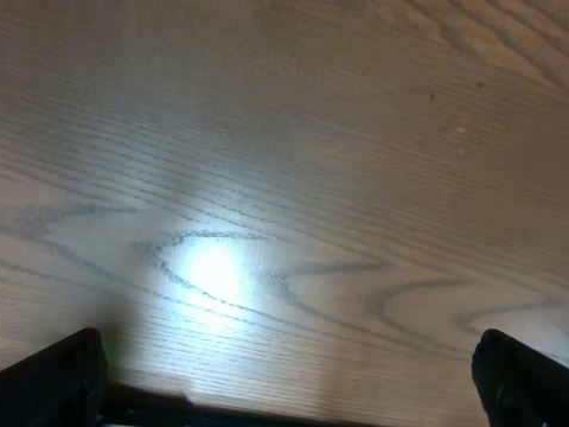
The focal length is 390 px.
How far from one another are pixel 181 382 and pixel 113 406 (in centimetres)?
7.2

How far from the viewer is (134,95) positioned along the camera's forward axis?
271mm

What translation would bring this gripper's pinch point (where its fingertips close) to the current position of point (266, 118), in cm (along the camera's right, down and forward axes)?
(-1.4, -10.5, 19.0)

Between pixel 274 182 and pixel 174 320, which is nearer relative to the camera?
pixel 274 182

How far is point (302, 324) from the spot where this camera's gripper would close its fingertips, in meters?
0.278

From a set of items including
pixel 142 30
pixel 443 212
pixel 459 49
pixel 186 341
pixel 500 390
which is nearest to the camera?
pixel 500 390

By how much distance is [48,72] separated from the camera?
0.260 metres

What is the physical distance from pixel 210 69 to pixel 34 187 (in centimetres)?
16.0

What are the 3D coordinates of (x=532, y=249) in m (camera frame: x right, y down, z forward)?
(0.233, 0.034, 0.356)

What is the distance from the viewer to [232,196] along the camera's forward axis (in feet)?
1.007

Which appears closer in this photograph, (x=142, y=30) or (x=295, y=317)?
(x=142, y=30)

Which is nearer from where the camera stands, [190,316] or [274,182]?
[274,182]

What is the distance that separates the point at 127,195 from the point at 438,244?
267mm

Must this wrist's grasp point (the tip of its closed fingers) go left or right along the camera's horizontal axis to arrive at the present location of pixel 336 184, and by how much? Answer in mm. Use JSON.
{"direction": "right", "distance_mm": 42}

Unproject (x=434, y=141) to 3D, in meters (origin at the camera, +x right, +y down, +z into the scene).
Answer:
(0.120, -0.057, 0.305)

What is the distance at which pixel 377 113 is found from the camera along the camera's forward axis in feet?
0.959

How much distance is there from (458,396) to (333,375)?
0.497ft

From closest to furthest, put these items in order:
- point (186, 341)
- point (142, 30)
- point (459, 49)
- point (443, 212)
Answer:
point (142, 30) → point (459, 49) → point (443, 212) → point (186, 341)

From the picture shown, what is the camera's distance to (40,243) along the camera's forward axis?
12.08 inches

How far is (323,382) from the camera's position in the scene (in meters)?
0.396

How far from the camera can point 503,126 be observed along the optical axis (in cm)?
30.6

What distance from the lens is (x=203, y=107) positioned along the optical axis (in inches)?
10.97

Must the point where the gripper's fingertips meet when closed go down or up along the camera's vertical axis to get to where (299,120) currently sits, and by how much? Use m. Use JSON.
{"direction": "up", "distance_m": 0.104}

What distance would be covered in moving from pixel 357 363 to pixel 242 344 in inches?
4.73

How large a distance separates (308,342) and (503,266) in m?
0.198

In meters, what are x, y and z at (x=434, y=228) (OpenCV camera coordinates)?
(0.132, 0.013, 0.337)

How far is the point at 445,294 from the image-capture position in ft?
1.202
